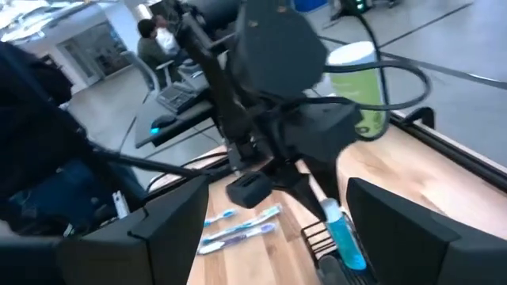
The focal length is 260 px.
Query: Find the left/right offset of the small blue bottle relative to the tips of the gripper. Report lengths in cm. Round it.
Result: Looks like 9 cm to the right.
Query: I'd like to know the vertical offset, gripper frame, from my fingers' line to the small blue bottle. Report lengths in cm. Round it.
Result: Should be 15 cm down.
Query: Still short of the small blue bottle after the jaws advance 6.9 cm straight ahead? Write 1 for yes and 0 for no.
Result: 1
